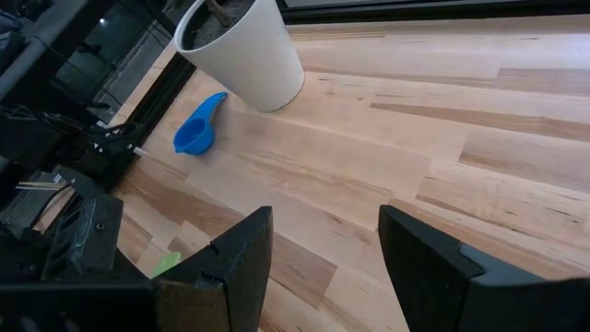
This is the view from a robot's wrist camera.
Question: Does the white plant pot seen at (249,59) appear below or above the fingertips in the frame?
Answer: In the frame, the white plant pot seen at (249,59) is above the fingertips.

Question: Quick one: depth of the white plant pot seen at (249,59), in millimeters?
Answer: Estimated at 343 millimeters.

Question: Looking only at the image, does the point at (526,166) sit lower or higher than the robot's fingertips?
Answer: The point at (526,166) is higher in the image.

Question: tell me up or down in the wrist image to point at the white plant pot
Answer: Move up in the image.

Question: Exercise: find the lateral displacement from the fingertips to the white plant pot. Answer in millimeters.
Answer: Around 70 millimeters to the left.

